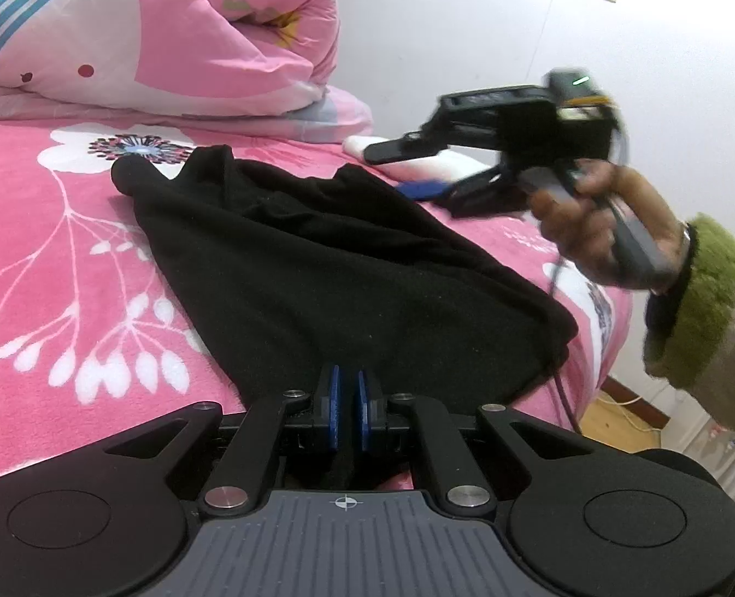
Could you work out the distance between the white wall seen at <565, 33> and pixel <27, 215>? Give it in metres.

I'd say 1.589 m.

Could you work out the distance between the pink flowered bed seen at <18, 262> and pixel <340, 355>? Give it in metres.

I'd say 0.171 m.

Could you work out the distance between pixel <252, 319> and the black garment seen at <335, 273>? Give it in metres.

I'd say 0.060 m.

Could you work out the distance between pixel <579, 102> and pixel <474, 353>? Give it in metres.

I'd say 0.192 m.

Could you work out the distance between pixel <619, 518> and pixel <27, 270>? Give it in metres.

I'd say 0.235 m.

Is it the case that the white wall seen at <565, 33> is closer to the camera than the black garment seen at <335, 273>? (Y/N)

N.

